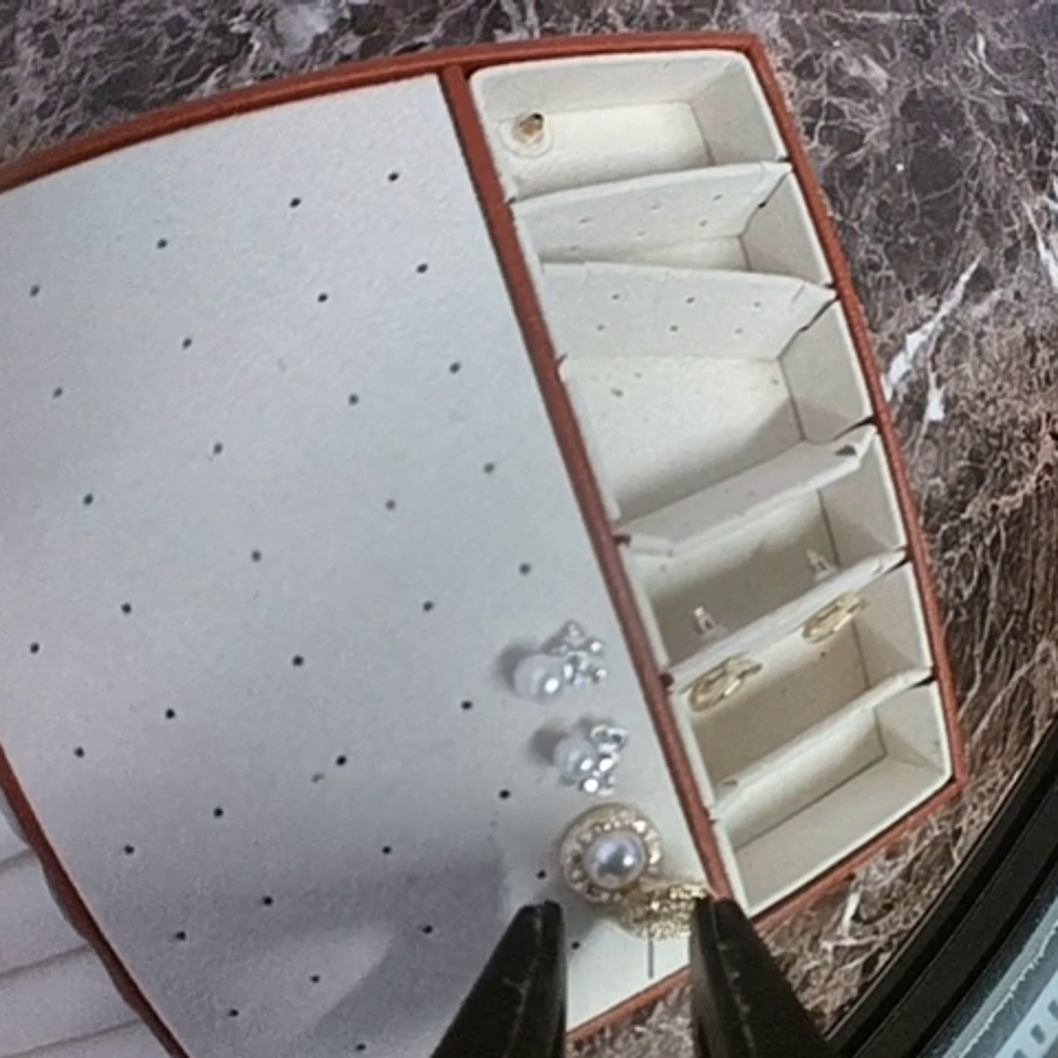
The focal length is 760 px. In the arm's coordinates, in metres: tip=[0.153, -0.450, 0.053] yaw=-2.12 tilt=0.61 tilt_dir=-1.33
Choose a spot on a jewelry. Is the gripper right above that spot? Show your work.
Jewelry: pixel (607, 849)
Spot straight below the gripper: (590, 896)
Error right in the picture ≈ 0.003 m
Error up in the picture ≈ 0.007 m
Picture right, in the arm's axes = (cos(yaw), sin(yaw)) = (cos(-2.12), sin(-2.12)) = (-0.522, -0.853)
Picture up, in the arm's axes = (-sin(yaw), cos(yaw)) = (0.853, -0.522)
Move = error right * picture right + error up * picture up = 0.003 * (-0.522, -0.853) + 0.007 * (0.853, -0.522) = (0.004, -0.006) m
Target = tip + move = (0.153, -0.450) + (0.004, -0.006) = (0.157, -0.456) m
Distance to move = sqrt(0.004^2 + (-0.006)^2) = 0.007 m
Lined up (within 0.02 m)? 0.007 < 0.02, so yes
